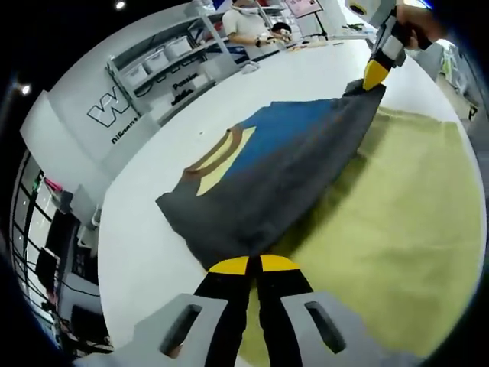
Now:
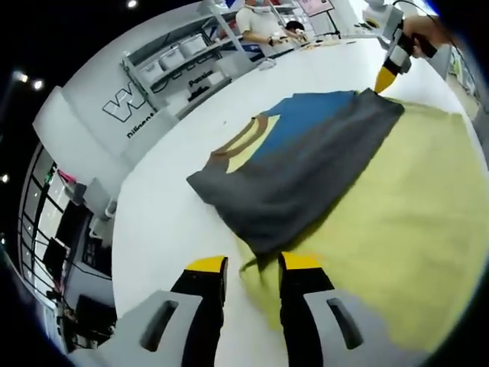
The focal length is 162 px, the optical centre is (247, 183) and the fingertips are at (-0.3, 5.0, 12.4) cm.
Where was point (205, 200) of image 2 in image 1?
[172, 226]
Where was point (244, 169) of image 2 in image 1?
[214, 190]
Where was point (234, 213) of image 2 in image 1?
[197, 241]
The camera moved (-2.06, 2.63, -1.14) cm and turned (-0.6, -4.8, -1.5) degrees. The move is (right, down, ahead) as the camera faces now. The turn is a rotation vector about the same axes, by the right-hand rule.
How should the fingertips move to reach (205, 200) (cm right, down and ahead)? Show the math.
In image 1: (172, 226)
Lens distortion: too large to triangulate
Estimated depth ≈ 20.2 cm
Right of the camera ≈ -5.5 cm
Down from the camera ≈ 2.2 cm
Offset = (right, down, depth) - fingertips = (-5.5, 2.2, 20.2) - (-0.3, 5.0, 12.4) = (-5.2, -2.8, 7.8) cm
Between the fingers? no
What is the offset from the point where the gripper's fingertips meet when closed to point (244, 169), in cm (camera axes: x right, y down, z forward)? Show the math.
In image 1: (214, 190)
Lens distortion: small
With the camera's turn undone = (214, 190) rotated by (0.6, 4.8, 1.5) degrees = (228, 188)
Disparity in y = 188 - 169 = 19 px
Pixels from centre = 188 - 183 = 5 px
Depth = (focal length * move down - pixels from centre * move ahead) / disparity = (162 * 2.63 - 5 * (-1.14)) / 19 = (426.06 - (-5.7)) / 19 = 431.76 / 19 = 22.7 cm
Right of the camera = (x - centre x) * depth / focal length = (244 - 247) * 22.7 / 162 = -0.4 cm
Down from the camera = (y - centre y) * depth / focal length = (169 - 183) * 22.7 / 162 = -2.0 cm
Offset = (right, down, depth) - fingertips = (-0.4, -2.0, 22.7) - (-0.3, 5.0, 12.4) = (-0.1, -7.0, 10.3) cm
Between the fingers? no
